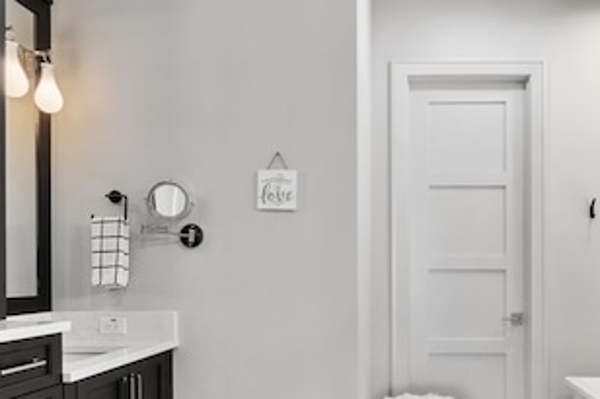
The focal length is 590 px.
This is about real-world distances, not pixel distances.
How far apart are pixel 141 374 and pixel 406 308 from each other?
161 cm

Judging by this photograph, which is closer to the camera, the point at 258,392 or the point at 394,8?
the point at 258,392

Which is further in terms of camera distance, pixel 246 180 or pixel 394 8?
pixel 394 8

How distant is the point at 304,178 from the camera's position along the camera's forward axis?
2.67 meters

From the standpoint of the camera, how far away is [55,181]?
290 centimetres

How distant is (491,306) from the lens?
3386 mm

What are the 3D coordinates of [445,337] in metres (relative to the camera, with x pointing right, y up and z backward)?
(0.88, -0.84, -3.42)

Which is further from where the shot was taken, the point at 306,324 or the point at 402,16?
the point at 402,16

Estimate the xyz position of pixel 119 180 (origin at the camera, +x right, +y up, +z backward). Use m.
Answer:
(-0.77, 0.07, -2.83)

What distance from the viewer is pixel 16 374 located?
1.75 metres

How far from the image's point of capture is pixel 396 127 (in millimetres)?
3512

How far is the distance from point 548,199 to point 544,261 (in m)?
0.37

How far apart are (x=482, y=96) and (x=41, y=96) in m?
2.30

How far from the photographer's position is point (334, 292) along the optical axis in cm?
259

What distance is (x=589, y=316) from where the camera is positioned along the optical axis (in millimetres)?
3202

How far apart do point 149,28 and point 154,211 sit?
0.81m

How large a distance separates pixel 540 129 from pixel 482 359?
1.42 metres

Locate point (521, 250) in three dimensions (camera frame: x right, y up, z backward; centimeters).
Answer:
(134, -30, -339)

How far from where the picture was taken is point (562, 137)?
11.0ft

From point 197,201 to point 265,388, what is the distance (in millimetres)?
880

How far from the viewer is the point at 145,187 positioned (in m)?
2.80
